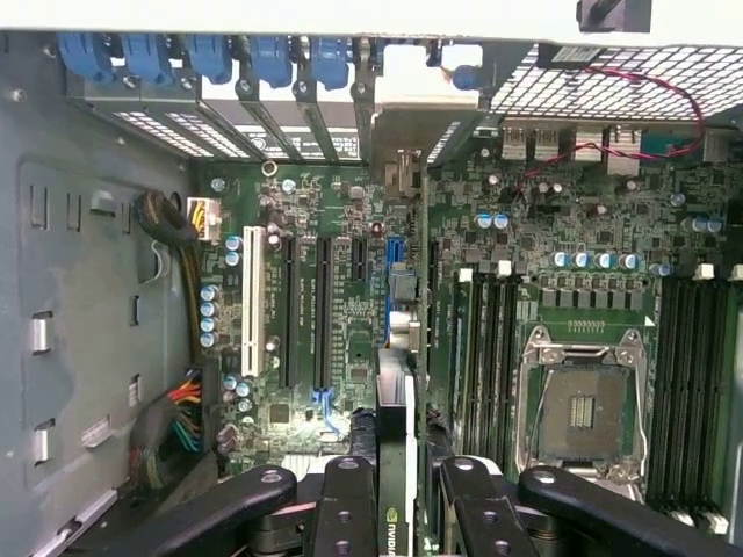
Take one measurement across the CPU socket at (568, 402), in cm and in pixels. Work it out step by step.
Actual size ≈ 7.2 cm
Edges: (519, 400), (642, 405)
Size in pixels = sqrt((642 - 519)^2 + (405 - 400)^2) = 123 px
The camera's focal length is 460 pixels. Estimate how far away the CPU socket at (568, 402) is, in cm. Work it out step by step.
Depth = focal length * actual size / size in pixels = 460 * 7.2 / 123 = 26.9 cm
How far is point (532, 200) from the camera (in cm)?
26.6
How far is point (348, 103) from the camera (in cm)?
16.1
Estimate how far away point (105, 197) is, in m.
0.187
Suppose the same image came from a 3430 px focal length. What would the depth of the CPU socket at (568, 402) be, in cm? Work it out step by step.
Depth = focal length * actual size / size in pixels = 3430 * 7.2 / 123 = 200.8 cm
